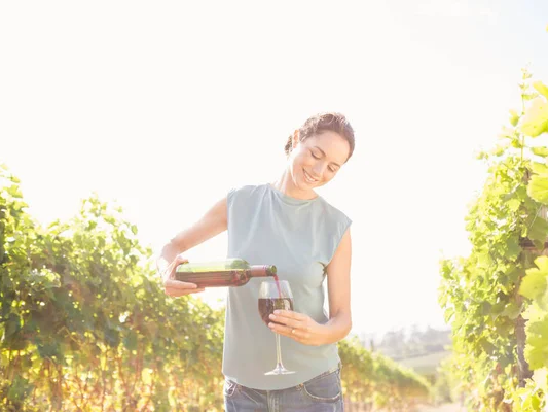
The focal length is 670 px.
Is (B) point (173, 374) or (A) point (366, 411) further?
(A) point (366, 411)

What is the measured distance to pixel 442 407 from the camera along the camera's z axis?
96.6 ft

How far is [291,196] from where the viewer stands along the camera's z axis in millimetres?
2376

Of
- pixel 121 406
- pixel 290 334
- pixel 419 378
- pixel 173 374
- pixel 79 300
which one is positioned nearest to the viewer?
pixel 290 334

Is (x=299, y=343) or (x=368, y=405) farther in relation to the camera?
(x=368, y=405)

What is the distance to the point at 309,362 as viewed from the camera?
6.97ft

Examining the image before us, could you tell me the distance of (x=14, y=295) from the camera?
3015 millimetres

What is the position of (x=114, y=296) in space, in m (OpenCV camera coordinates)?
(-0.92, 0.52, 3.89)

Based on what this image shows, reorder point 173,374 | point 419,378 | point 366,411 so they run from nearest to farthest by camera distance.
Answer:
1. point 173,374
2. point 366,411
3. point 419,378

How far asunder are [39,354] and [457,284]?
8.29 feet

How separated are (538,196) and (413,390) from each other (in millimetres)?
23229

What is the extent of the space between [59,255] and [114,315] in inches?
26.2

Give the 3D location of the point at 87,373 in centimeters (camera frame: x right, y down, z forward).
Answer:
(-108, 97, 391)

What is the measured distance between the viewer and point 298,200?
237 centimetres

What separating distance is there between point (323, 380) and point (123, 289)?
2.08 metres

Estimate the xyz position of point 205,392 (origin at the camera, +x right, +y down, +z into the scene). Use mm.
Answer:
(-569, 1543, 5578)

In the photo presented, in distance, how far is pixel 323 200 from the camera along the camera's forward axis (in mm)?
2418

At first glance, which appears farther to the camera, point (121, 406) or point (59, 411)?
point (121, 406)

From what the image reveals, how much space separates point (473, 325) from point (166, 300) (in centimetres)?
202

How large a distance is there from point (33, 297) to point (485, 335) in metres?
2.66

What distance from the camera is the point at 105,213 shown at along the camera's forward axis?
154 inches

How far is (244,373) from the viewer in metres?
2.14

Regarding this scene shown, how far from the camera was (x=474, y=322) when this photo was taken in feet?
13.5
